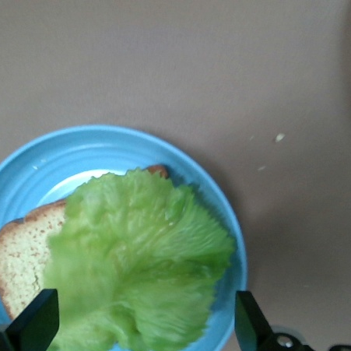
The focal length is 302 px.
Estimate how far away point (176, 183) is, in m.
0.21
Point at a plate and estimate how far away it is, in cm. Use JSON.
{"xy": [1, 190], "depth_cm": 21.5}
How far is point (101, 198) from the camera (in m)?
0.19
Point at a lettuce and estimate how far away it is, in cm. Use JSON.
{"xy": [138, 257], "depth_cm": 18.3}
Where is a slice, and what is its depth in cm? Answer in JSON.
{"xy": [23, 250], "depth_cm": 21.0}
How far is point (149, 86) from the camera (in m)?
0.22
